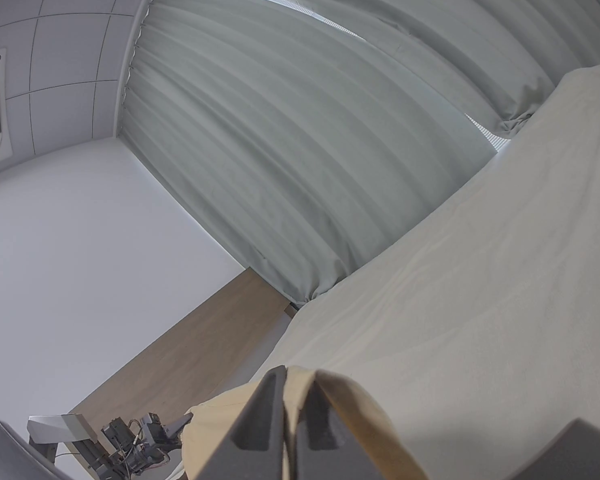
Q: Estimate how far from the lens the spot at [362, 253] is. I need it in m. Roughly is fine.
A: 1.09 metres
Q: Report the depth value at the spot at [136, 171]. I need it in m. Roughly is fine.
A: 1.54 metres
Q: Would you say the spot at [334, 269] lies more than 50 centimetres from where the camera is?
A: yes
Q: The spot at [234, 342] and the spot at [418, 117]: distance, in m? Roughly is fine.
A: 1.40 metres
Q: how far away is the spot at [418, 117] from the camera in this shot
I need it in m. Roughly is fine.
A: 0.73 metres
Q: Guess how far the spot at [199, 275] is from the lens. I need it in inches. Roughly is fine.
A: 51 inches
